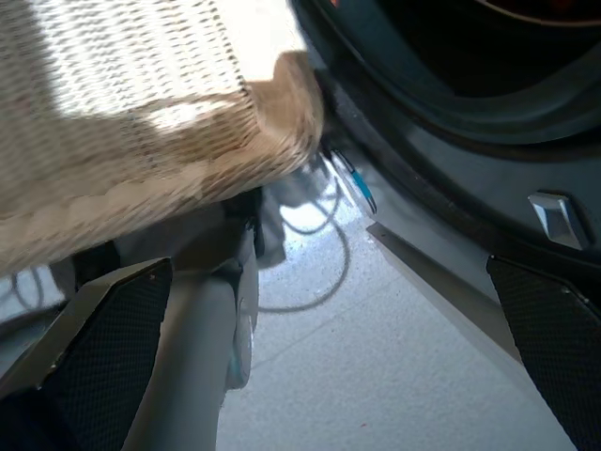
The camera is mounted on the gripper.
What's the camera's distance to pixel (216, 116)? 263 mm.
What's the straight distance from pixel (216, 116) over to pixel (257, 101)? 31 mm.
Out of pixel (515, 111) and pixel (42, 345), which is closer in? Pixel (42, 345).
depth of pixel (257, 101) 265 mm.
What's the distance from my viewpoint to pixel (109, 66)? 242 mm.
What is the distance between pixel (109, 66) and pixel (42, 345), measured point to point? 235 mm.
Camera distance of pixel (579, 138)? 117 mm.
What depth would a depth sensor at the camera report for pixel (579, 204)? 132 mm.
